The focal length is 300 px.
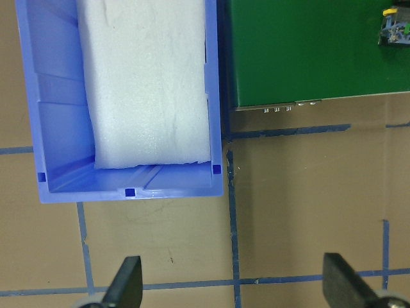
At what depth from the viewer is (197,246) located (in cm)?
47.9

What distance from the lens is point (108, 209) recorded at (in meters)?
0.472

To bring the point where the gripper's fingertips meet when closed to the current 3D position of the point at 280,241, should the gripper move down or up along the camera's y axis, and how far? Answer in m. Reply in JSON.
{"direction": "down", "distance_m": 0.081}

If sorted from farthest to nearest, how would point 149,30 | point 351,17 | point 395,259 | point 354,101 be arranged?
1. point 395,259
2. point 354,101
3. point 149,30
4. point 351,17

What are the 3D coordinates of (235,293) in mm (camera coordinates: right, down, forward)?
(47, 227, 490)

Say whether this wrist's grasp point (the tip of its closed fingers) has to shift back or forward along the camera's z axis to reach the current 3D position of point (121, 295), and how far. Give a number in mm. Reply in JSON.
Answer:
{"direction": "back", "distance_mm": 47}

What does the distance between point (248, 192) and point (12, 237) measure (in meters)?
0.390

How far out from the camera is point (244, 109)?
0.373 m

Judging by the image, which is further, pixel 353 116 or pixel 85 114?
pixel 353 116

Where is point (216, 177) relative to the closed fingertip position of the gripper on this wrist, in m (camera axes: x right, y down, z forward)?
(-0.002, -0.033, 0.162)

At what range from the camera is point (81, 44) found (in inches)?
15.95

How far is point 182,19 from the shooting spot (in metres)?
0.395

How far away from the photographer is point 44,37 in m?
0.334

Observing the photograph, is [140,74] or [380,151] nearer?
[140,74]

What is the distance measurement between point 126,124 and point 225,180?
171 millimetres

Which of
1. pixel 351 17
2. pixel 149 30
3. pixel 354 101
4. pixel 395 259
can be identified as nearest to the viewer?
pixel 351 17

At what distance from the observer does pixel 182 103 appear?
1.344 feet

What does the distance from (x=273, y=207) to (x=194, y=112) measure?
0.195 m

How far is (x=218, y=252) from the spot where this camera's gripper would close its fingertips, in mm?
335

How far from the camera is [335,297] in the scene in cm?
13.1

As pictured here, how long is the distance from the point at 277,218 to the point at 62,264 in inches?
14.10

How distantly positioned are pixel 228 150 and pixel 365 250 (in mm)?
274

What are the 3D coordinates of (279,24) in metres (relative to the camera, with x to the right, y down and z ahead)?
(0.088, -0.157, 0.357)

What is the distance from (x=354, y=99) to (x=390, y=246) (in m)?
0.244

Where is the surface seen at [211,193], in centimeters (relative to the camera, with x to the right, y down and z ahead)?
(0.5, 4.2, 32.4)

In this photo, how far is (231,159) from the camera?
1.500 ft

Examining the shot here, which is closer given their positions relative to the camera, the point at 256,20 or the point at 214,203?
the point at 256,20
